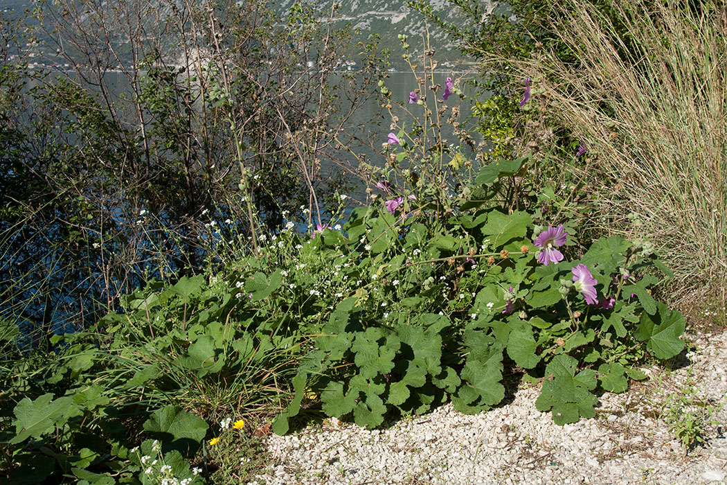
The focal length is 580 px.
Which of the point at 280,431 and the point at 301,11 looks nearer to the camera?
the point at 280,431

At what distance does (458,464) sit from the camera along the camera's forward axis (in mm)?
1892

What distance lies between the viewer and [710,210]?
278 cm

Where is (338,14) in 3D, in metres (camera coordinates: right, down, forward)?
(-0.22, -2.02, 5.17)

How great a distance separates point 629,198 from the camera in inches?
122

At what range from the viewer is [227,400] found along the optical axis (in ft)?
7.04

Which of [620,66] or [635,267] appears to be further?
[620,66]

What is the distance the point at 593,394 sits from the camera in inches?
83.0

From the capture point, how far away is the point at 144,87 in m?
5.21

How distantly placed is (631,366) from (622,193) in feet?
3.85

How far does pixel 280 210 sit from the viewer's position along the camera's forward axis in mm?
5750

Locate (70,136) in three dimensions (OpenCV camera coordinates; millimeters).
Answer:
(-3048, -1098, 6043)

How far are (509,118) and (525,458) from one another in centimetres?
333

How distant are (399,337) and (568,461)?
694 mm

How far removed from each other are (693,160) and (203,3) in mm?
4106

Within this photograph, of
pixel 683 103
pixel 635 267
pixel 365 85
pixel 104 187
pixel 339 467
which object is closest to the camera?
pixel 339 467

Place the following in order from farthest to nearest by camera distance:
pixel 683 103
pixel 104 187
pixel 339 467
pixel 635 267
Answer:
pixel 104 187, pixel 683 103, pixel 635 267, pixel 339 467

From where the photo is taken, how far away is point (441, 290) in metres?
2.61

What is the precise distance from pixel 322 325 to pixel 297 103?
12.4ft

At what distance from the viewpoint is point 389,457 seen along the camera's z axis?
6.39ft

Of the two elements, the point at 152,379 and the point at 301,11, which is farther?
the point at 301,11

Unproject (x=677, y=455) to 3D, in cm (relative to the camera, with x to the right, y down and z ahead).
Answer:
(99, 67, 183)

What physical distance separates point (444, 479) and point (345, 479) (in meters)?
0.31
